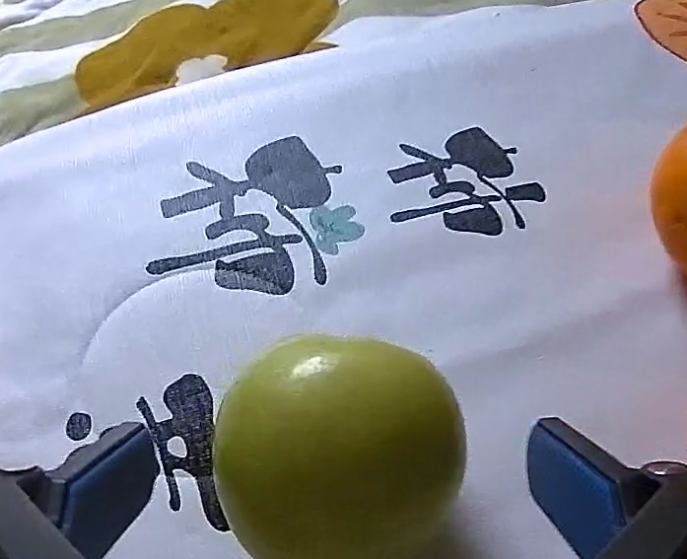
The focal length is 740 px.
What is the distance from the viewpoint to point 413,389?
0.447 feet

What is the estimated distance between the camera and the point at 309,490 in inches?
5.09

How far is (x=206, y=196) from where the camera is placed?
0.251 meters

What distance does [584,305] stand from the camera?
212 millimetres

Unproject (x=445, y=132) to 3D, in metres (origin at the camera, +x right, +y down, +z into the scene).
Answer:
(0.037, -0.054, 0.266)

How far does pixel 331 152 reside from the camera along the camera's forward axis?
262 mm

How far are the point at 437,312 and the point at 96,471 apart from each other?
0.120 meters

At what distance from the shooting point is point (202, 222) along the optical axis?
24.4 cm

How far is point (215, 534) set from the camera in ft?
0.572

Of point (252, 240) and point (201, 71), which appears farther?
point (201, 71)

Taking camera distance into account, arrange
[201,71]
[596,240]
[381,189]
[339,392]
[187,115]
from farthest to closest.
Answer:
[201,71] → [187,115] → [381,189] → [596,240] → [339,392]

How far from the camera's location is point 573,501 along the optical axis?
12.1 centimetres

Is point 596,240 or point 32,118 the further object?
point 32,118

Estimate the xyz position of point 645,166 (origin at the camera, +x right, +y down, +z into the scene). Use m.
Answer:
(0.109, -0.041, 0.249)

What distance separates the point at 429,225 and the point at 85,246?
0.379ft

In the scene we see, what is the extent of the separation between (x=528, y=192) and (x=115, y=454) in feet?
0.552

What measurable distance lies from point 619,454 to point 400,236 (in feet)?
0.318

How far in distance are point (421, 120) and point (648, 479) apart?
19.0 cm

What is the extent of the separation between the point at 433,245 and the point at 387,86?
0.286ft

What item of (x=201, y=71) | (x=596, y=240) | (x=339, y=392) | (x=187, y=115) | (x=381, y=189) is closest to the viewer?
(x=339, y=392)

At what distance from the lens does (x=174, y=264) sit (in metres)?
0.232

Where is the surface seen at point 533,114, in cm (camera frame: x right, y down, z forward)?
(7.3, -6.3, 27.0)

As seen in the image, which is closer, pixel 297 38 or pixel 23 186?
pixel 23 186
